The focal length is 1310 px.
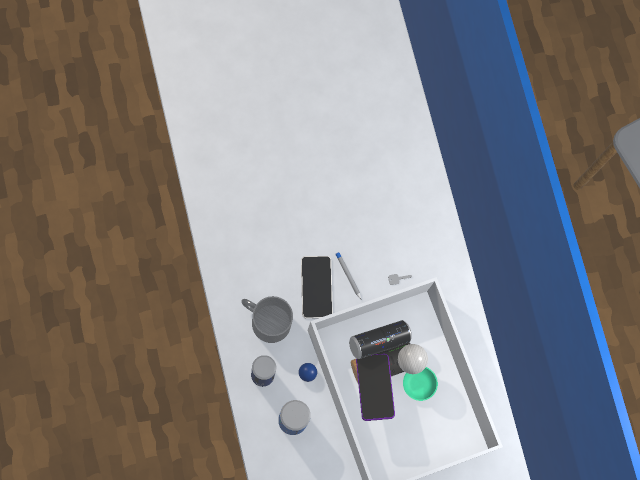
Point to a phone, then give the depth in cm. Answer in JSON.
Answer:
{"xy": [316, 286], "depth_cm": 300.9}

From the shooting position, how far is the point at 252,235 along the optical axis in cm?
303.6

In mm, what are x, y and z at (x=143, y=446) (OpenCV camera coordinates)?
(-504, 590, 3731)

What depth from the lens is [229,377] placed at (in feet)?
9.697

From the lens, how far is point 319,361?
2966 mm

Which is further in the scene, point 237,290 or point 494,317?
point 494,317

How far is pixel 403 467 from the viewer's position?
9.619ft

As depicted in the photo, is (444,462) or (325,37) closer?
(444,462)

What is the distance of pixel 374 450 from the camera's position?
2936 mm

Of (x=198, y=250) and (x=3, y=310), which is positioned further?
(x=3, y=310)

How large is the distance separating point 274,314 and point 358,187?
0.364m

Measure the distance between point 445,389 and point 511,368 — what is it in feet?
2.280

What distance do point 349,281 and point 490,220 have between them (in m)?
0.636

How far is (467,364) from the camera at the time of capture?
2877 millimetres

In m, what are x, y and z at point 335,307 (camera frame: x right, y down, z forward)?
(0.036, 0.155, 3.009)

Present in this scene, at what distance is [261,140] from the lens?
10.140 feet

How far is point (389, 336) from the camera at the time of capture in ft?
9.477

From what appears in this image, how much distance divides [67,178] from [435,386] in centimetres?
147.4
